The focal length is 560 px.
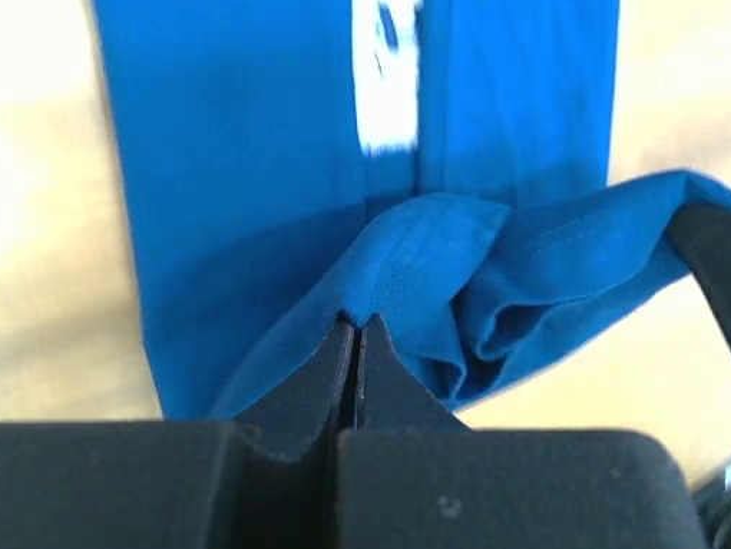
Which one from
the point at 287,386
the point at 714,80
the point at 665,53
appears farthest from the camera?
the point at 714,80

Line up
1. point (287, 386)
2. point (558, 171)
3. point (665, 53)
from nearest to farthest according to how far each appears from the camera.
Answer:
1. point (287, 386)
2. point (558, 171)
3. point (665, 53)

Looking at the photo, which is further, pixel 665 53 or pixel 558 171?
pixel 665 53

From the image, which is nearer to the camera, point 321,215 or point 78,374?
point 78,374

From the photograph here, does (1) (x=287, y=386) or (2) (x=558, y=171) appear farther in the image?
(2) (x=558, y=171)

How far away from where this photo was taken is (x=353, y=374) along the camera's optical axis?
0.109m

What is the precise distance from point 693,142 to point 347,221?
22.7 cm

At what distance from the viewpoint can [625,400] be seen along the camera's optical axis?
340mm

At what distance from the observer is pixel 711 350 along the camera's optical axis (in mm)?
375

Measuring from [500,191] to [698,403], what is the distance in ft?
0.827

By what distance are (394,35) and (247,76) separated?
61 millimetres

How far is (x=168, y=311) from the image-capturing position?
0.194 m

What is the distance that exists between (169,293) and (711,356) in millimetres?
360

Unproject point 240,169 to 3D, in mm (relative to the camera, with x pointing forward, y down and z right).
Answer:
(193, -36, -43)

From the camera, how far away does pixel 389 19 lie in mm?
208

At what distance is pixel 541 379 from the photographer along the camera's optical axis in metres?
0.297

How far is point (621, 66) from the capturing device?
274mm

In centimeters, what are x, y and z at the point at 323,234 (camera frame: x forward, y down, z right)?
(21.3, -1.5, -1.6)

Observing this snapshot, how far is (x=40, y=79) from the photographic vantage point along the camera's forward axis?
0.163 m

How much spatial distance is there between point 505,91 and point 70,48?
0.166m

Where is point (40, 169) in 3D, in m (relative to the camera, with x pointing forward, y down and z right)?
(0.168, -0.031, -0.097)

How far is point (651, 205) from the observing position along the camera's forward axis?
0.185 m

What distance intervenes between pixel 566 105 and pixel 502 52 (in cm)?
4.7
